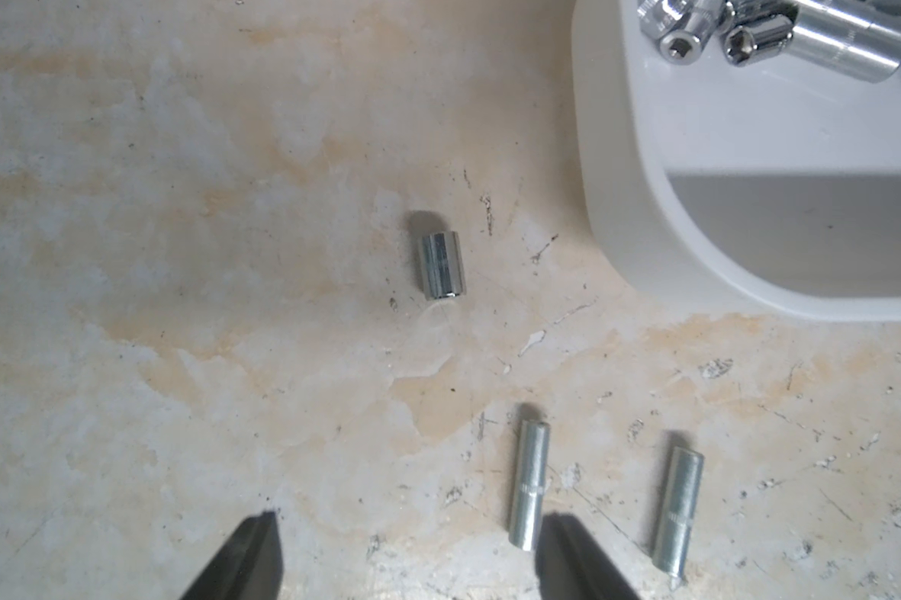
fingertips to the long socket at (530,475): 13.0 centimetres
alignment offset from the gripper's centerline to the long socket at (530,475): right 4.5 centimetres, down 8.5 centimetres
